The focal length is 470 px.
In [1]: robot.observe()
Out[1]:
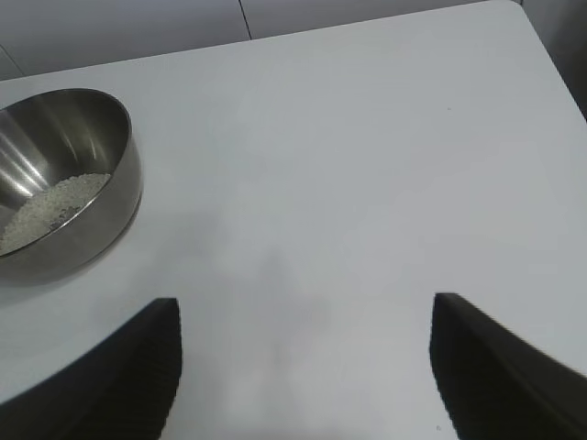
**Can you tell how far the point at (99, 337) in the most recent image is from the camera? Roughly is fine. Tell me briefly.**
About 37 cm from the camera.

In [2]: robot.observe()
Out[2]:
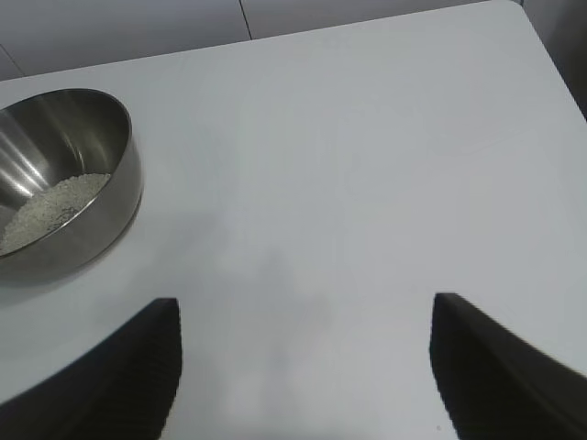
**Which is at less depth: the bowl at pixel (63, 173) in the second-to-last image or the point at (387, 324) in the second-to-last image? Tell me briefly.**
the point at (387, 324) in the second-to-last image

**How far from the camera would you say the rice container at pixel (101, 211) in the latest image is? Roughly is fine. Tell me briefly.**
The depth is 38 cm.

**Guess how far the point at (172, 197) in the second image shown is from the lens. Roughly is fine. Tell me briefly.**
Its depth is about 45 cm.

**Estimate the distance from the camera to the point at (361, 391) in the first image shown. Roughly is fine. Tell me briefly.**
About 31 cm.

